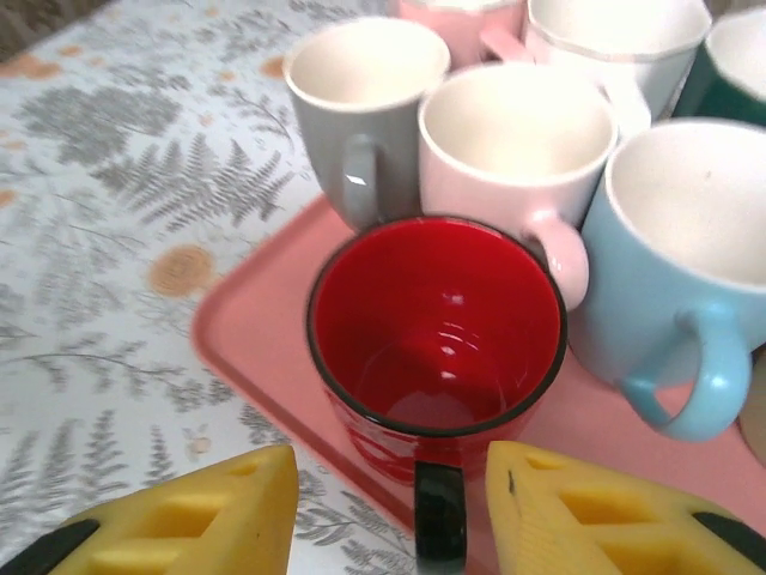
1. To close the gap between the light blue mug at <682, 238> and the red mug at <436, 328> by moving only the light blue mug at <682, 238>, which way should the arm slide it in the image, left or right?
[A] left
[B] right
A
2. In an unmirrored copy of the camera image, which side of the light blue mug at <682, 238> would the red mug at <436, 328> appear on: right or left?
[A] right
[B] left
B
